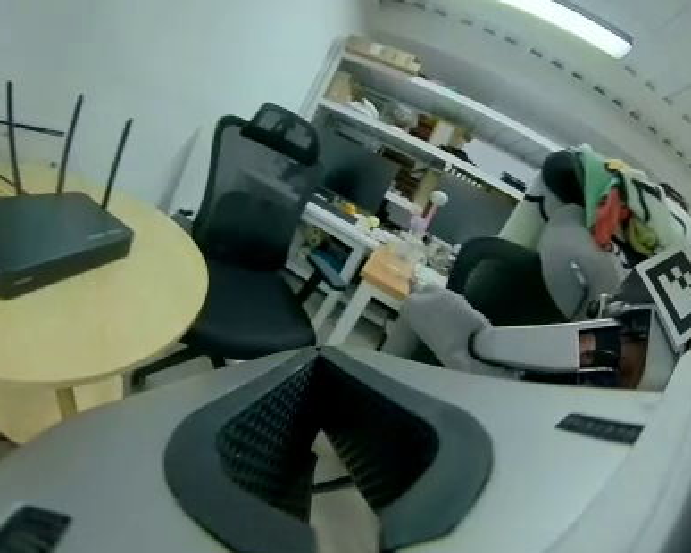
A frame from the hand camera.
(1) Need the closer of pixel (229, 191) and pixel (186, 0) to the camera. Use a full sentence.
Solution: Between pixel (229, 191) and pixel (186, 0), the one more in the foreground is pixel (186, 0).
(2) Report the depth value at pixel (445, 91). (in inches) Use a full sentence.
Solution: The photo places pixel (445, 91) at a depth of 65.7 inches.
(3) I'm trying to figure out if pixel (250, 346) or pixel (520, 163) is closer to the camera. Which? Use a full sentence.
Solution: For pixel (250, 346) versus pixel (520, 163), closer to the camera is pixel (250, 346).
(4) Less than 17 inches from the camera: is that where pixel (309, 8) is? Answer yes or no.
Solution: no
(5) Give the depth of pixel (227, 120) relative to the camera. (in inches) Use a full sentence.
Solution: The photo places pixel (227, 120) at a depth of 34.7 inches.
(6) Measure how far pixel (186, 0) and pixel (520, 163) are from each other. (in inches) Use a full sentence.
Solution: The actual distance between pixel (186, 0) and pixel (520, 163) is close to 112.8 inches.
